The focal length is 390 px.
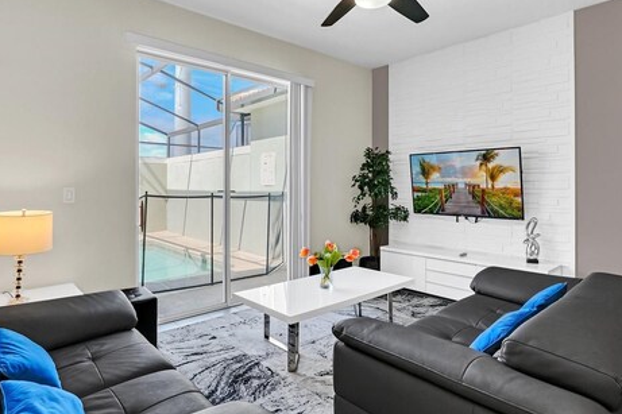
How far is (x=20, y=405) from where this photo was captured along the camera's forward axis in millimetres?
1123

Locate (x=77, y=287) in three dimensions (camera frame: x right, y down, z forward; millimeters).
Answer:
(-1724, 590, 2944)

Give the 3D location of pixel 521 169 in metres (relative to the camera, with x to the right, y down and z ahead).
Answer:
(2.06, -0.38, 3.81)

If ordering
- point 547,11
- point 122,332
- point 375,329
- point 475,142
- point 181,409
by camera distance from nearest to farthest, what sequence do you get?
1. point 181,409
2. point 375,329
3. point 122,332
4. point 547,11
5. point 475,142

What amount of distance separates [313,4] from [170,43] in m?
1.31

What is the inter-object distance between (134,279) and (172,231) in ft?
2.11

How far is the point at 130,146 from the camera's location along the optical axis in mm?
3256

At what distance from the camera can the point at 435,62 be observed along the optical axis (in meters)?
4.60

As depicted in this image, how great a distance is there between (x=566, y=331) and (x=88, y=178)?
3170mm

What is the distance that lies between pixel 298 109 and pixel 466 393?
363 cm

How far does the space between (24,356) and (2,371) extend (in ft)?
0.32

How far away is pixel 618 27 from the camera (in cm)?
328

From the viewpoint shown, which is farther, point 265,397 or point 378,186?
point 378,186

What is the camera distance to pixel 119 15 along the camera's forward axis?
3.12m

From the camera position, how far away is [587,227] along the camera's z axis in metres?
3.56

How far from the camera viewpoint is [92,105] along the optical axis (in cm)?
303

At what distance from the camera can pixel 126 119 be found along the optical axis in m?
3.22

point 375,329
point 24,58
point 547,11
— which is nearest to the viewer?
point 375,329

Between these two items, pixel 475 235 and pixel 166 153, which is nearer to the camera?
pixel 166 153

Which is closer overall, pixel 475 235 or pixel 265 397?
pixel 265 397

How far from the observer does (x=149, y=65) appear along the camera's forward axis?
3.48 m

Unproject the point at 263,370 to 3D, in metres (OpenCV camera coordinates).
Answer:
(-0.31, 1.08, 2.69)

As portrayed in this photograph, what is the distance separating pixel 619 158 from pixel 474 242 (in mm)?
1552
